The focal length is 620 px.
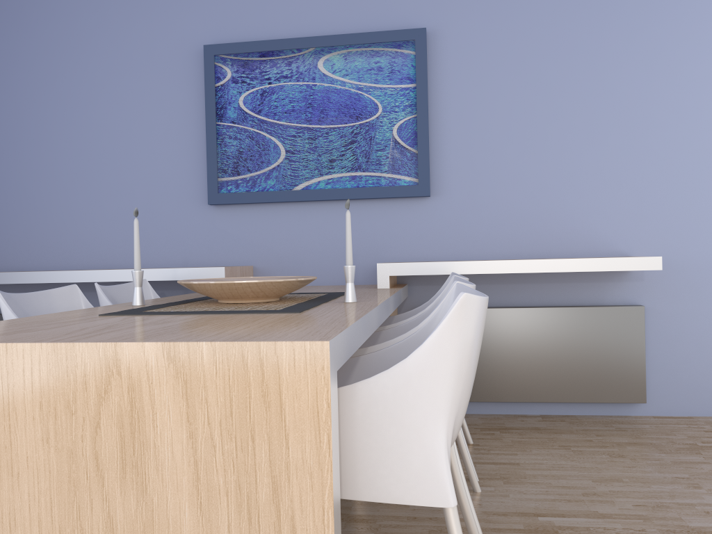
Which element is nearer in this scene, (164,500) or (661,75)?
(164,500)

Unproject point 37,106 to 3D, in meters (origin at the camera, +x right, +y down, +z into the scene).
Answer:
(-1.92, -0.97, 3.71)

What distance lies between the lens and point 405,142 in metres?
3.33

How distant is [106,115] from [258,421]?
10.1 ft

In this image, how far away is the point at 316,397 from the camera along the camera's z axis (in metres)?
1.10

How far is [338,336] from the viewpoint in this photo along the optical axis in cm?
119

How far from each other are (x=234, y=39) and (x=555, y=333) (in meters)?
2.42

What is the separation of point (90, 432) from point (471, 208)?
2545 mm

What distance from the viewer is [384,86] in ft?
11.0

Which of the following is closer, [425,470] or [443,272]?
[425,470]

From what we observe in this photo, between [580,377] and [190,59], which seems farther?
[190,59]

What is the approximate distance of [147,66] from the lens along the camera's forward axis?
361 cm

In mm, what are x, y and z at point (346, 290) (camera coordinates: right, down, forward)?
(-31, 80, 2064)

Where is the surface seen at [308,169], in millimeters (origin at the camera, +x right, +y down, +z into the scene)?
(-264, -541, 3412)

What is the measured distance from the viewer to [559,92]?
3.28 m

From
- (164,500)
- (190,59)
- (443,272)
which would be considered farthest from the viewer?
(190,59)

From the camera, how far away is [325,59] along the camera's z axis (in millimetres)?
3387

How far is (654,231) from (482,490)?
1.77 m

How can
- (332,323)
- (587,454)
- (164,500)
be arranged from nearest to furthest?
1. (164,500)
2. (332,323)
3. (587,454)

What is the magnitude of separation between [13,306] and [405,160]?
2.02 metres

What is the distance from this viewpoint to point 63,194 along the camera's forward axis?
3699 mm

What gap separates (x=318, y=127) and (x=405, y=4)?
2.71 ft

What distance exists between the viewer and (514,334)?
3257 millimetres
